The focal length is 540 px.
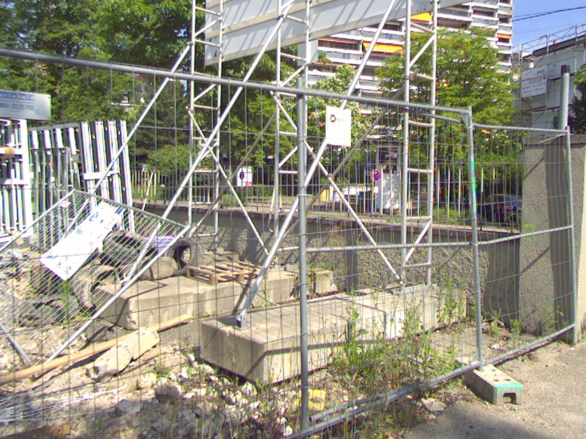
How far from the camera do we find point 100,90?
23.3 metres

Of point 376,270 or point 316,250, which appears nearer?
point 376,270

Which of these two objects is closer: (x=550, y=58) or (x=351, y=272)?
(x=351, y=272)

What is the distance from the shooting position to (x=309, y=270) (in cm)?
685

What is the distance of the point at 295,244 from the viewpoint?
815cm

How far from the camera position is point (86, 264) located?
19.9 ft

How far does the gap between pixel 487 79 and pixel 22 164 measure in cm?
2578

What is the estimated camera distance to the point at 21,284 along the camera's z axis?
715 centimetres

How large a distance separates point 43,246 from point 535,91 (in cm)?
4031

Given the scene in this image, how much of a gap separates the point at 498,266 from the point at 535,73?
38945mm

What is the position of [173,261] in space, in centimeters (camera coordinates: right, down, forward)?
(-146, 50, 669)

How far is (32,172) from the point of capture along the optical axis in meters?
11.0

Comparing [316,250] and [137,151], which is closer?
[316,250]

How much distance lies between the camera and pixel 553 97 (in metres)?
39.4

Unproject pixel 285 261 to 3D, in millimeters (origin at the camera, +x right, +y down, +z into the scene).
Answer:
(-127, 603, 8298)

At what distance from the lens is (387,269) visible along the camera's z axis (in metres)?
6.91

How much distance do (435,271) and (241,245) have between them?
142 inches

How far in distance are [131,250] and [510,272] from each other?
421cm

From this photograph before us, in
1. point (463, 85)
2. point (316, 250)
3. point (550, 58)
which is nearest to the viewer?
point (316, 250)

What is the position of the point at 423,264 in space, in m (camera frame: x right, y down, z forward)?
(1.50, 0.50, 6.31)

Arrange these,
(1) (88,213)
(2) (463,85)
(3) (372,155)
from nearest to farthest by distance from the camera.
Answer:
(1) (88,213)
(2) (463,85)
(3) (372,155)

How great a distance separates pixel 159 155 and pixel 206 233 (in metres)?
49.7

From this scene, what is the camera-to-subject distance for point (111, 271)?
650 centimetres
